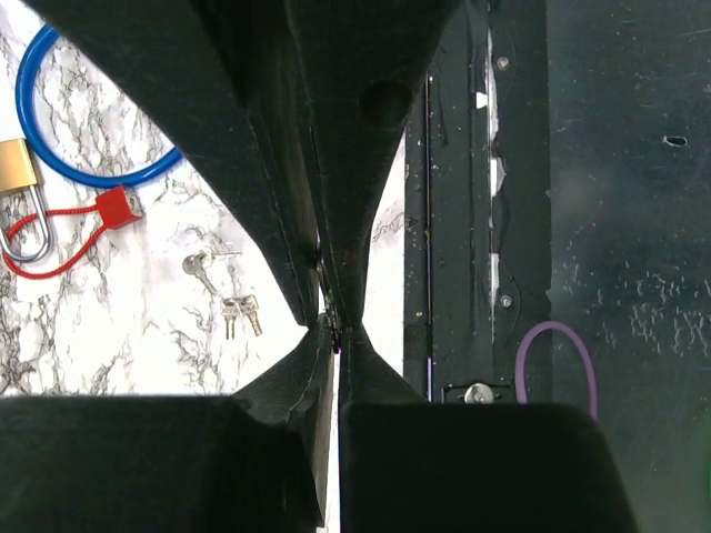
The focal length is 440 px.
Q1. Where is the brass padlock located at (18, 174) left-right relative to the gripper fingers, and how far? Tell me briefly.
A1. 31.2 cm left.

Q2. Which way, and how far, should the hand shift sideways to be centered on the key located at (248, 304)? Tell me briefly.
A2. 10.3 cm left.

